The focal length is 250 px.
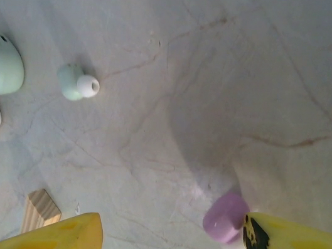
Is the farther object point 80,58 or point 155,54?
point 80,58

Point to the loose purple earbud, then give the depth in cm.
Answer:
(226, 216), 9.6 cm

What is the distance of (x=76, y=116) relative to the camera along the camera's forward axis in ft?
0.526

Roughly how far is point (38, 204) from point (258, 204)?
0.170 meters

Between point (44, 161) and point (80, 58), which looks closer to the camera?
point (80, 58)

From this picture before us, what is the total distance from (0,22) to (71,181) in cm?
14.2

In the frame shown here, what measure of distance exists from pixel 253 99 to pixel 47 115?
14.9 centimetres

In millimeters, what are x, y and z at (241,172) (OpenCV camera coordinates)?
(31, 19, 100)

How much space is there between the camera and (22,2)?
0.582 feet

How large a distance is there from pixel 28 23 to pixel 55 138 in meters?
0.083

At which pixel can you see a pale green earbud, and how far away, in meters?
(78, 83), 0.137 meters

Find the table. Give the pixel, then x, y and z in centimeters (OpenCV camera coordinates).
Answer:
(253, 75), at (3.2, -1.8, 9.1)

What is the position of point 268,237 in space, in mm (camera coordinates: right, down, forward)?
(30, 33, 69)

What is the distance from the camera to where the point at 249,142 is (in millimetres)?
96

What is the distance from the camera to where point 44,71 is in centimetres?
17.4

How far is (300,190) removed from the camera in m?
0.087

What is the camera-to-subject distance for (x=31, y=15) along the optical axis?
173 millimetres

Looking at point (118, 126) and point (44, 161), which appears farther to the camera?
point (44, 161)

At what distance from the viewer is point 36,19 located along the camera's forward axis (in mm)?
170

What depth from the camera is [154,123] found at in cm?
12.3
